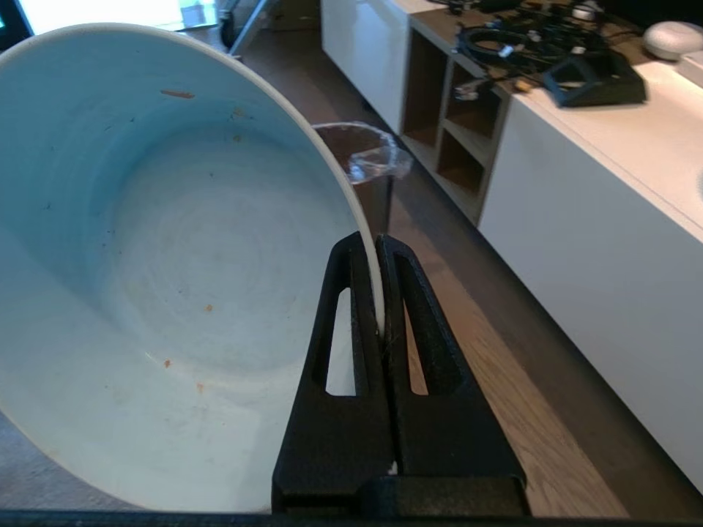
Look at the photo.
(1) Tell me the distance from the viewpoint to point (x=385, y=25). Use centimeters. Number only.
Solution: 116.7
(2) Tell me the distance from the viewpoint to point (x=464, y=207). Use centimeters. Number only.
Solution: 102.7
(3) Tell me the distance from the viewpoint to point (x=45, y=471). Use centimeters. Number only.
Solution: 75.6
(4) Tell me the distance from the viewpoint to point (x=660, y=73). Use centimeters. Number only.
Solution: 81.0
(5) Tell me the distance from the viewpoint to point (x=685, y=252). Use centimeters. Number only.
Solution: 56.6
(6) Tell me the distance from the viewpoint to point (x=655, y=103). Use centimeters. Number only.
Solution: 74.4
